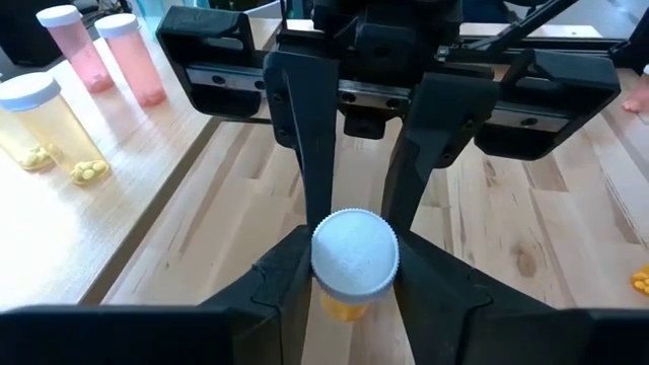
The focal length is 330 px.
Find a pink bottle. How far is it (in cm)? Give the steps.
Location: (59, 18)
Edges: (65, 56), (90, 38)
Span in pixels = sqrt((90 - 65)^2 + (56 - 38)^2) = 31 px
Actual span ≈ 2.3 cm
Depth = focal length * actual span / span in pixels = 330 * 2.3 / 31 = 24.5 cm
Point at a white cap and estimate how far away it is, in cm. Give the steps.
Location: (355, 243)
Edges: (354, 209), (354, 303)
Span in pixels = 303 - 209 = 94 px
Actual span ≈ 2.6 cm
Depth = focal length * actual span / span in pixels = 330 * 2.6 / 94 = 9.1 cm
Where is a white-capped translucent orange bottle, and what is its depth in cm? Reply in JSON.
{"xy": [32, 100], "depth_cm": 15.8}
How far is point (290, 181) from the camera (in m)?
0.394
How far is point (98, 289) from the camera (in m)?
0.153
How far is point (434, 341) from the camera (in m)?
0.074
